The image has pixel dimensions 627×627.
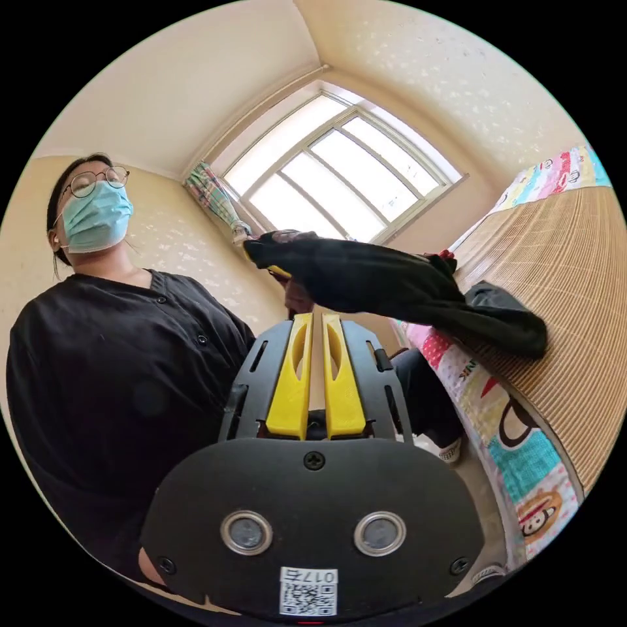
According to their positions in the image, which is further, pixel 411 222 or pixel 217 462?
pixel 411 222

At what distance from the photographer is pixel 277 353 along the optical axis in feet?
0.29

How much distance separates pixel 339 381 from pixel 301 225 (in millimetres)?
1925

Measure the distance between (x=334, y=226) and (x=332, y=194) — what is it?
1.120ft

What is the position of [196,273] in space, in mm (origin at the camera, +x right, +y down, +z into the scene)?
(-897, -360, 1211)

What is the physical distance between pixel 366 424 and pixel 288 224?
200.4cm

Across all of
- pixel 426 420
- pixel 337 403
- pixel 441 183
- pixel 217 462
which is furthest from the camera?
pixel 441 183

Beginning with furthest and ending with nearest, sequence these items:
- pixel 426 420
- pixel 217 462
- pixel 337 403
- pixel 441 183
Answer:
pixel 441 183, pixel 426 420, pixel 337 403, pixel 217 462

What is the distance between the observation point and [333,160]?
56.89 inches

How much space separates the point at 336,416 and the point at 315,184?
2074 millimetres

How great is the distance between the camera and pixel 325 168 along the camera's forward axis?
149.1cm

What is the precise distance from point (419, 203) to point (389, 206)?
0.30m

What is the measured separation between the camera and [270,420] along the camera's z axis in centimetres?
6.1

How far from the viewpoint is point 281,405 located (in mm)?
66

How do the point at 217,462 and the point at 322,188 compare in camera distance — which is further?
the point at 322,188

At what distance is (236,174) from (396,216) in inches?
77.57

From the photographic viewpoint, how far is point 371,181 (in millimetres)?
1415

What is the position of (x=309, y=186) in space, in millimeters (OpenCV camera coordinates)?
(-29, -1383, 1587)

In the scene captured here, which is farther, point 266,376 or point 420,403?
point 420,403

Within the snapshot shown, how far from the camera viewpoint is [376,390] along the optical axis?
2.77 inches

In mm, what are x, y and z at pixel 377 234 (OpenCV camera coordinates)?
(598, -802, 1521)

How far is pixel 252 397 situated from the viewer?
0.223 ft

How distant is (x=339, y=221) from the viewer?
1.61 m
